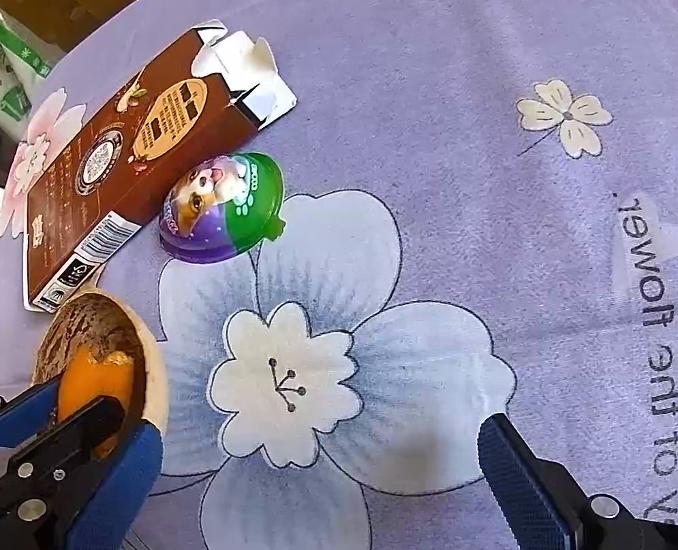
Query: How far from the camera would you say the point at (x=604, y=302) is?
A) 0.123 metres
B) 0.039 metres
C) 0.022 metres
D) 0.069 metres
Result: A
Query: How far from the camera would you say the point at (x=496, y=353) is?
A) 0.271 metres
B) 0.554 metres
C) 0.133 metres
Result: C
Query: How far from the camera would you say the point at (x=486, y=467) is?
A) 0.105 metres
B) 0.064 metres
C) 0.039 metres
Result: A
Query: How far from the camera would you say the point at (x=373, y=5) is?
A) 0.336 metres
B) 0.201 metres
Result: B
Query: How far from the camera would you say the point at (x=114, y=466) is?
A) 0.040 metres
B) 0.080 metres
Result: B
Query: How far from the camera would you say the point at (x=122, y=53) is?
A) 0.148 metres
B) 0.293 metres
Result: B
